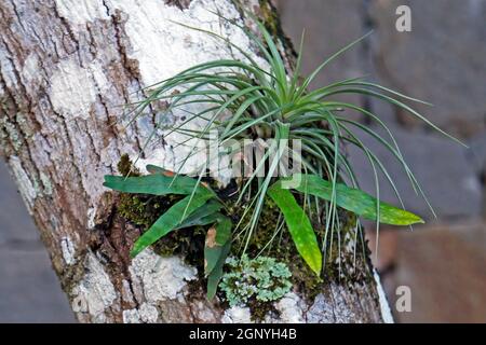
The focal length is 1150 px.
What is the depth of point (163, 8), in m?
0.94
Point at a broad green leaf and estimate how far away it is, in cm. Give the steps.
Location: (356, 202)
Edges: (297, 177), (422, 222)
Apparent span = sqrt((422 - 297)**2 + (222 - 177)**2) = 133 px
True span ~ 10.5 cm
Depth = focal length * true span / apparent span = 1150 * 10.5 / 133 = 90.8 cm
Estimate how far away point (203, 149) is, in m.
0.90
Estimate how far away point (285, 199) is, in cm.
89.2
